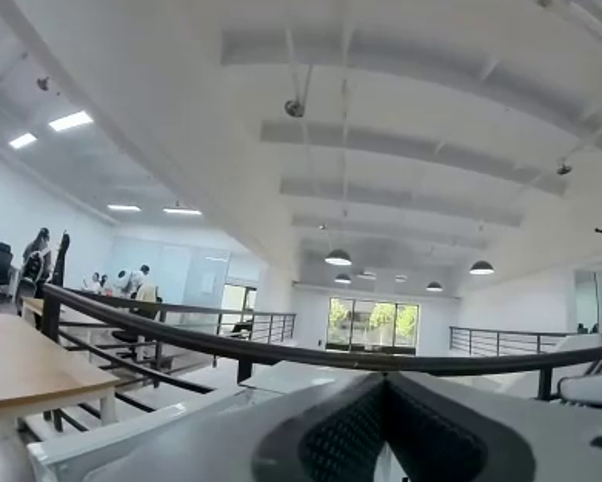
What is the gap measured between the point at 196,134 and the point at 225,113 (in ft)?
2.01

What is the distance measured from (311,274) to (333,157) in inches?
143.76

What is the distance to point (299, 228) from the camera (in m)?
6.45

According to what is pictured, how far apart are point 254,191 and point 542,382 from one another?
4434mm

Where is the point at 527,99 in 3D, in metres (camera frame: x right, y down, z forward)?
(2.412, -1.774, 1.621)

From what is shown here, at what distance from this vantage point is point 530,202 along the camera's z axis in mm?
3272

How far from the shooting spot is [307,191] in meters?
5.07

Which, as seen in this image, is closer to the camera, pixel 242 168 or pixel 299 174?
pixel 242 168

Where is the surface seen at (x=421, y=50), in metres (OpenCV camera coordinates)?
(1.058, -2.030, 1.824)

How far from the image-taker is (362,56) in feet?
6.79

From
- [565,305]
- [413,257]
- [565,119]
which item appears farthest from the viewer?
[413,257]

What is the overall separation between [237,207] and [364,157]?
222.8 centimetres

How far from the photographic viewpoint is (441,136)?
2.93m

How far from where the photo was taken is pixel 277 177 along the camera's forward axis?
5032mm

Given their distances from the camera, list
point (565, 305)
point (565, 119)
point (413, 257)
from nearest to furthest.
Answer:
point (565, 119), point (565, 305), point (413, 257)

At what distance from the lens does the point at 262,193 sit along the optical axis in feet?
14.93

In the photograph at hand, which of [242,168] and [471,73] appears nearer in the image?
[471,73]

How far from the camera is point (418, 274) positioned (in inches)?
236.21

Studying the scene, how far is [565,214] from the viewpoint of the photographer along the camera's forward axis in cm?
269.7

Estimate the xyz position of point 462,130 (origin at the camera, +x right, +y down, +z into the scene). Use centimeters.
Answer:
(220.1, -169.8, 265.1)

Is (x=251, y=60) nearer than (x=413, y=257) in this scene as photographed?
Yes

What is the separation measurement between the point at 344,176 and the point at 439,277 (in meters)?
4.08

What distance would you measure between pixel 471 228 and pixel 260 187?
16.125 ft
